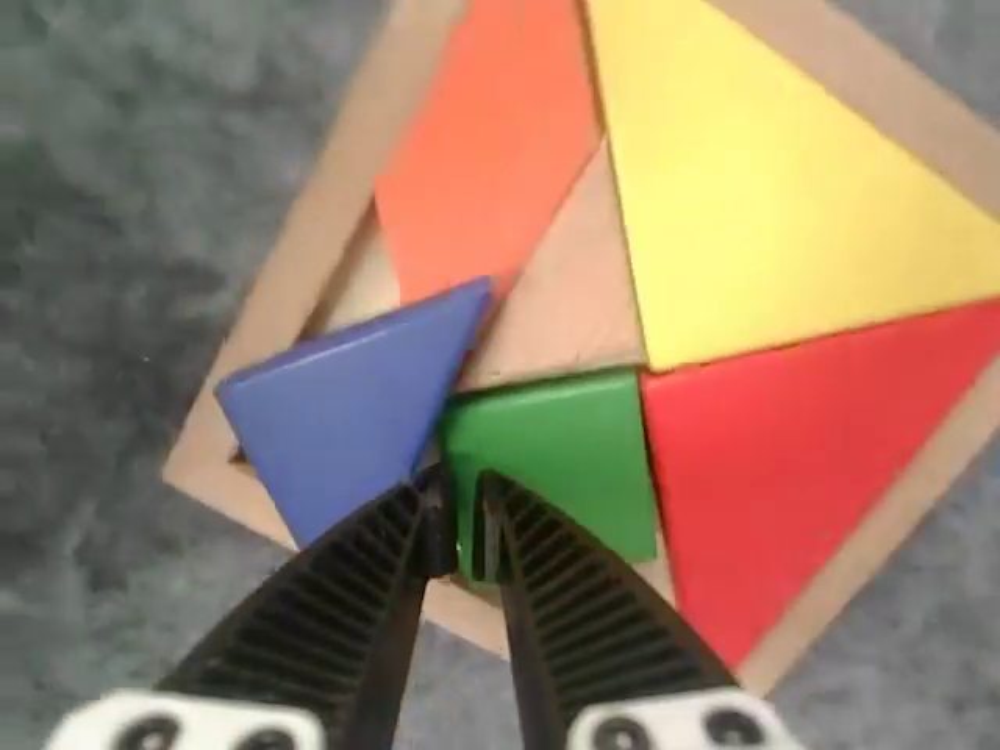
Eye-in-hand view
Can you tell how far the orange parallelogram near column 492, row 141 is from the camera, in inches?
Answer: The depth of the orange parallelogram near column 492, row 141 is 4.4 in.
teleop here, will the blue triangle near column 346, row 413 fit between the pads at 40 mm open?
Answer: Yes
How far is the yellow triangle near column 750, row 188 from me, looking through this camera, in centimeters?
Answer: Relative to the camera, the yellow triangle near column 750, row 188 sits at a depth of 11.0 cm.
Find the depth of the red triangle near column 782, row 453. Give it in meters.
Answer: Looking through the camera, the red triangle near column 782, row 453 is about 0.120 m away.
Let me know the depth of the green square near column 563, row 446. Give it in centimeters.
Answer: From the viewpoint of this photo, the green square near column 563, row 446 is 11.8 cm away.
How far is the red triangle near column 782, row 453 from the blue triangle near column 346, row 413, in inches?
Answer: The Euclidean distance from the red triangle near column 782, row 453 to the blue triangle near column 346, row 413 measures 2.9 in.
